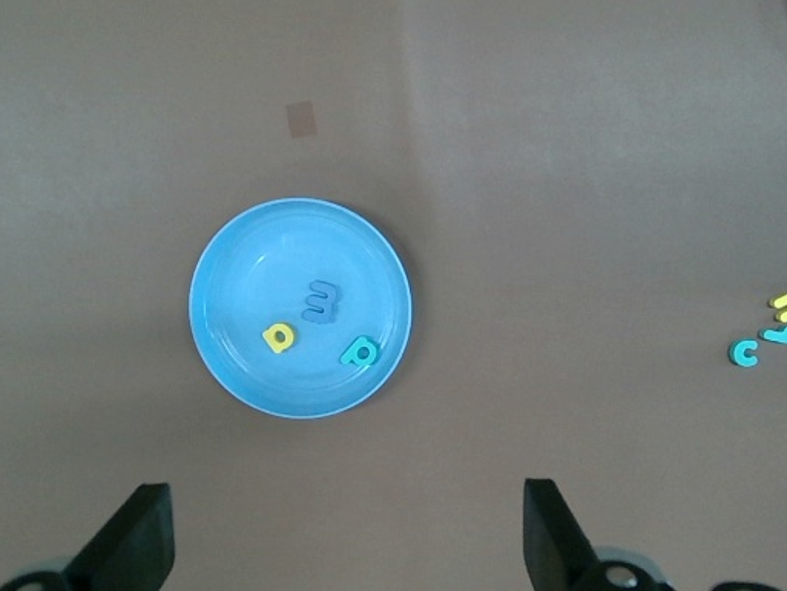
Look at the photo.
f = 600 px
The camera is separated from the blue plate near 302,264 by 54.0 cm.
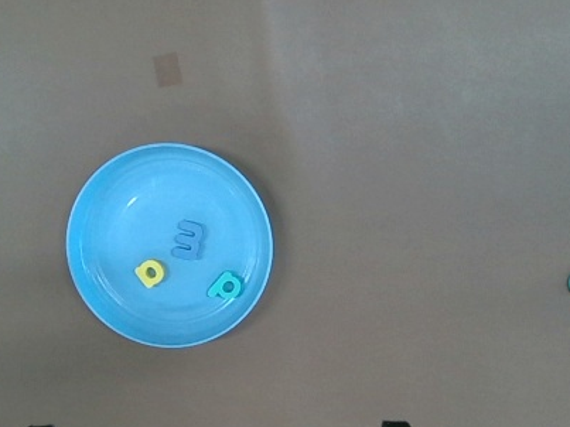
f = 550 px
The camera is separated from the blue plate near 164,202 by 53.6 cm.
